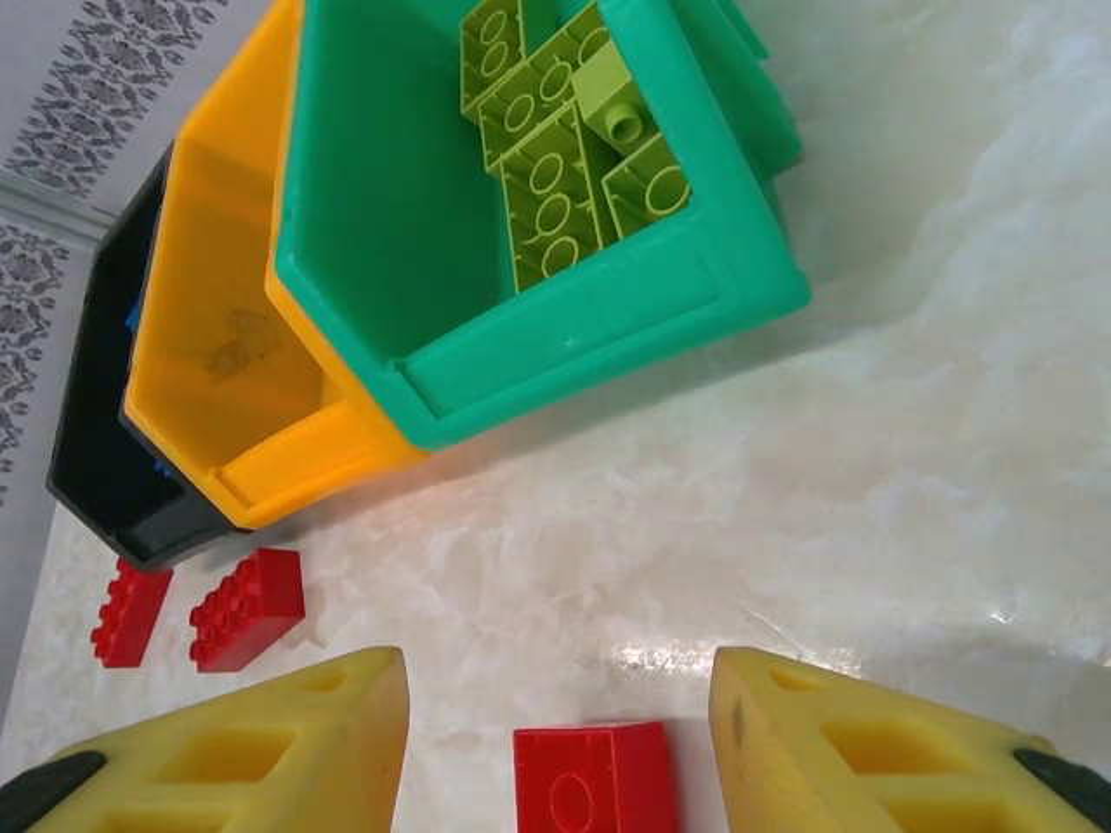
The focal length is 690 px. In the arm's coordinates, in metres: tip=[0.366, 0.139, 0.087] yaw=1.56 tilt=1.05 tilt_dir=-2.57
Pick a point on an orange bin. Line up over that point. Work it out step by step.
Orange bin: at (252, 382)
Going straight down, the gripper lands at: (806, 678)
Offset right in the image ≈ -0.210 m
Offset up in the image ≈ 0.121 m
Image right, in the arm's axes = (cos(yaw), sin(yaw)) = (cos(1.56), sin(1.56)) = (0.011, 1.000)
Image up, in the arm's axes = (-sin(yaw), cos(yaw)) = (-1.000, 0.011)
Move = offset right × image right + offset up × image up = -0.210 × (0.011, 1.000) + 0.121 × (-1.000, 0.011) = (-0.123, -0.209) m
Target = tip + move = (0.366, 0.139) + (-0.123, -0.209) = (0.243, -0.070) m
Length of the move = √((-0.123)² + (-0.209)²) = 0.243 m
Lined up to begin with (within 0.02 m)? 0.243 ≥ 0.02, so no
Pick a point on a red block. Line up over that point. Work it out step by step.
Red block: at (587, 780)
Going straight down, the gripper lands at: (806, 678)
Offset right in the image ≈ -0.043 m
Offset up in the image ≈ -0.020 m
Image right, in the arm's axes = (cos(yaw), sin(yaw)) = (cos(1.56), sin(1.56)) = (0.011, 1.000)
Image up, in the arm's axes = (-sin(yaw), cos(yaw)) = (-1.000, 0.011)
Move = offset right × image right + offset up × image up = -0.043 × (0.011, 1.000) + (-0.020) × (-1.000, 0.011) = (0.020, -0.043) m
Target = tip + move = (0.366, 0.139) + (0.020, -0.043) = (0.386, 0.096) m
Length of the move = √(0.020² + (-0.043)²) = 0.047 m
Lined up to begin with (within 0.02 m)? 0.047 ≥ 0.02, so no
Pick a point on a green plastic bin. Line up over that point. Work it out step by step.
Green plastic bin: at (391, 255)
Going straight down, the gripper lands at: (806, 678)
Offset right in the image ≈ -0.088 m
Offset up in the image ≈ 0.120 m
Image right, in the arm's axes = (cos(yaw), sin(yaw)) = (cos(1.56), sin(1.56)) = (0.011, 1.000)
Image up, in the arm's axes = (-sin(yaw), cos(yaw)) = (-1.000, 0.011)
Move = offset right × image right + offset up × image up = -0.088 × (0.011, 1.000) + 0.120 × (-1.000, 0.011) = (-0.121, -0.087) m
Target = tip + move = (0.366, 0.139) + (-0.121, -0.087) = (0.245, 0.052) m
Length of the move = √((-0.121)² + (-0.087)²) = 0.149 m
Lined up to begin with (within 0.02 m)? 0.149 ≥ 0.02, so no
